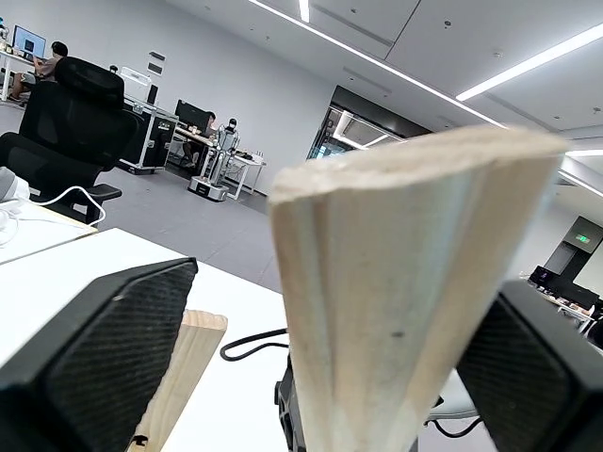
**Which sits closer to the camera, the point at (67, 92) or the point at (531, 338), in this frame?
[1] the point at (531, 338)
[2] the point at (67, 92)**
1

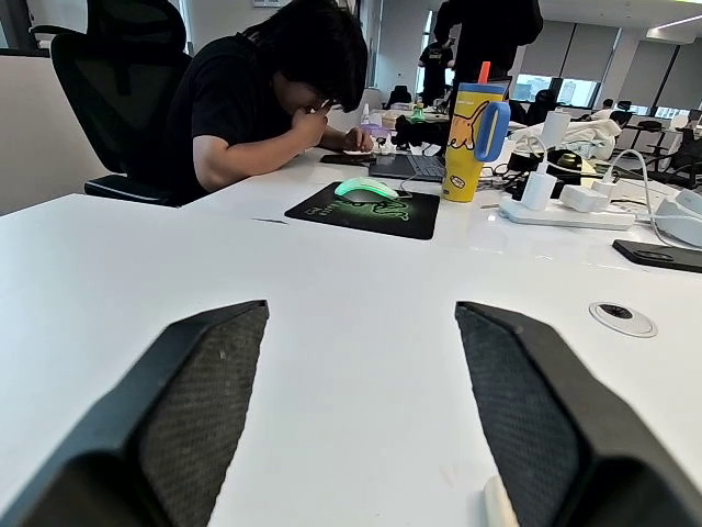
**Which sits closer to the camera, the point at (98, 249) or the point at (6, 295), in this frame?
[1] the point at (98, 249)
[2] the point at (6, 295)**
2

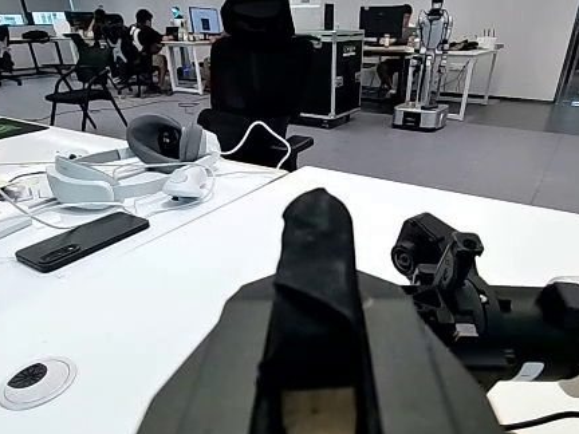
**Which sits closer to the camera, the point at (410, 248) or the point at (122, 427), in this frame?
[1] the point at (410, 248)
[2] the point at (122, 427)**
1

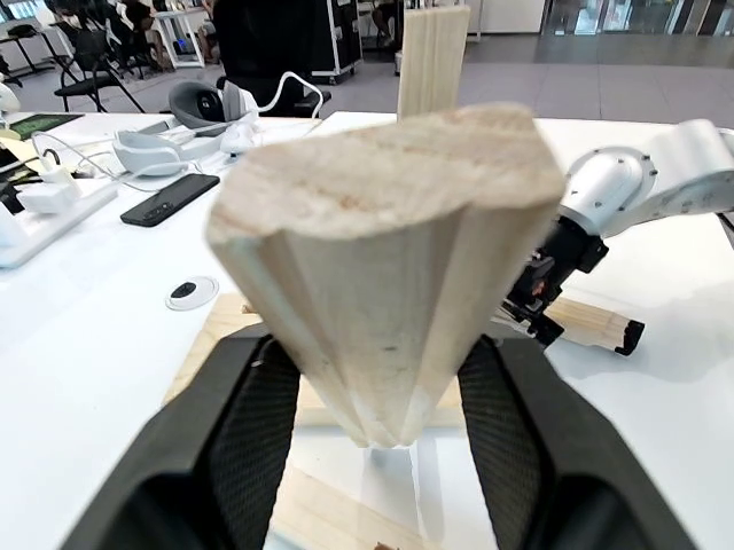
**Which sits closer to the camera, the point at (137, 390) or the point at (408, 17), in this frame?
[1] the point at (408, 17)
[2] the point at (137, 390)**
1

